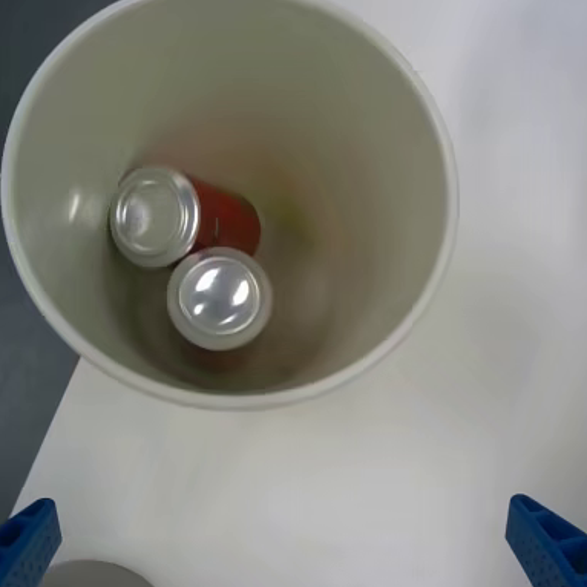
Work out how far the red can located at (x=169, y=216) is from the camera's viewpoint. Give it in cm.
Roughly 37.3 centimetres
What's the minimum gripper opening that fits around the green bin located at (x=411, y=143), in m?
Roughly 0.205 metres
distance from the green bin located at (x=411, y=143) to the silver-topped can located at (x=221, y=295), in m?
Roughly 0.137 metres
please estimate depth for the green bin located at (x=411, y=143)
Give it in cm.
Roughly 31.4 centimetres
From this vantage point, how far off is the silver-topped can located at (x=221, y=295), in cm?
Roughly 36.0 centimetres
